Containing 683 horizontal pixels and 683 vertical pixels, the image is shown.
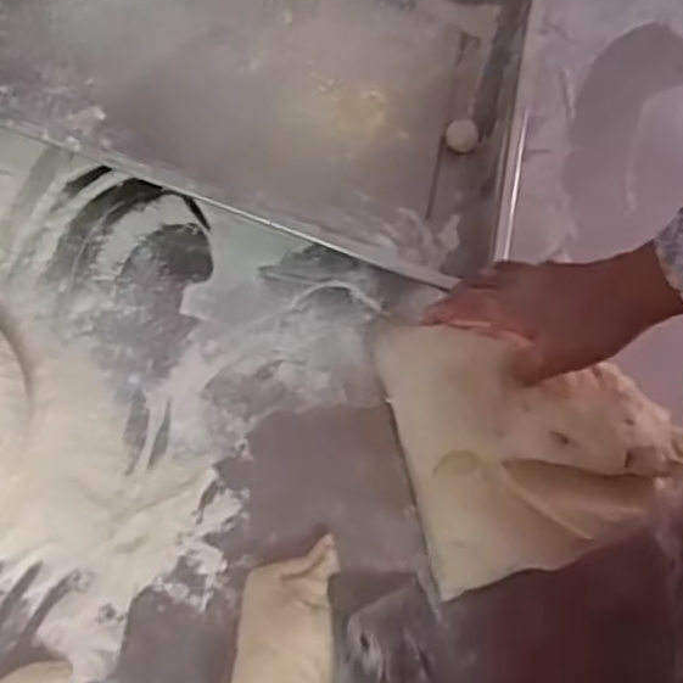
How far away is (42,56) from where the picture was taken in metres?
0.606

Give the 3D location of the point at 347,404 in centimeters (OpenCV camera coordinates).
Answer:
(0.2, 4.3, 60.7)

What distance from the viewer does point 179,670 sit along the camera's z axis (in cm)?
52.5

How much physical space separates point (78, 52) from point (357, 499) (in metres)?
0.406

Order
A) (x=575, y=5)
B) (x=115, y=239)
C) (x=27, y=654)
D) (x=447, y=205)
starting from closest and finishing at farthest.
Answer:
(x=27, y=654) < (x=115, y=239) < (x=447, y=205) < (x=575, y=5)

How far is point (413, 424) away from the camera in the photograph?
21.67 inches

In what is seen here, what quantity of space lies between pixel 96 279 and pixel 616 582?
0.418 metres

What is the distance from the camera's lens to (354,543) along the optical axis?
0.571 m

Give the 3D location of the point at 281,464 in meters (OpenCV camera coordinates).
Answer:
(-0.043, 0.082, 0.582)

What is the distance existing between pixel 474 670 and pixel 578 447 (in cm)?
16.0

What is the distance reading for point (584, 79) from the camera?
77.9cm

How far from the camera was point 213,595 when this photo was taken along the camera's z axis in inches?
21.41

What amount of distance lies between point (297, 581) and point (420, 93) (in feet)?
1.424

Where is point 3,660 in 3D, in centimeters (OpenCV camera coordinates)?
(-20.7, 19.2, 50.8)

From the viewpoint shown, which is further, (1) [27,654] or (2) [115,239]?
(2) [115,239]

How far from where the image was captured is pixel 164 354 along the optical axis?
0.597 metres

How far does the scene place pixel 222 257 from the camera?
0.635 metres

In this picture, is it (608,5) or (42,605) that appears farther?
(608,5)

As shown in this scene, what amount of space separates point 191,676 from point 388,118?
459 mm

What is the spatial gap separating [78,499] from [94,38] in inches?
14.37

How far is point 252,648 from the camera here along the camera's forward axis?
483 millimetres

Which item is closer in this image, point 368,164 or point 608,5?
point 368,164

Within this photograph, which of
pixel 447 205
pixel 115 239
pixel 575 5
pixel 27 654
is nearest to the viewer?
pixel 27 654
